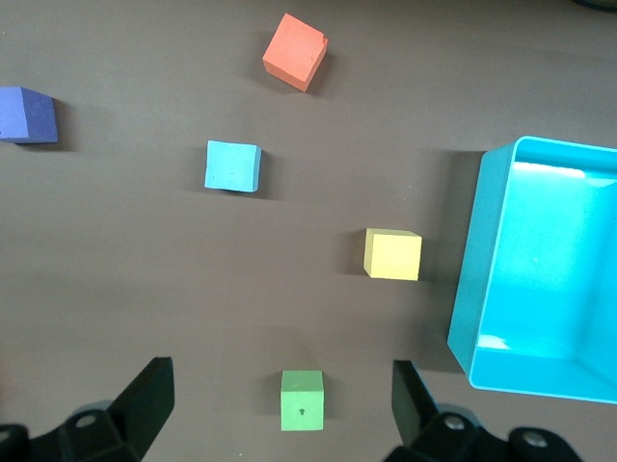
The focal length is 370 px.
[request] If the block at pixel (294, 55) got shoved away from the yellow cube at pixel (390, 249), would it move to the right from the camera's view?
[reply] no
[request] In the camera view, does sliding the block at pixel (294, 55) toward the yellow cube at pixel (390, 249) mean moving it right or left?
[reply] right
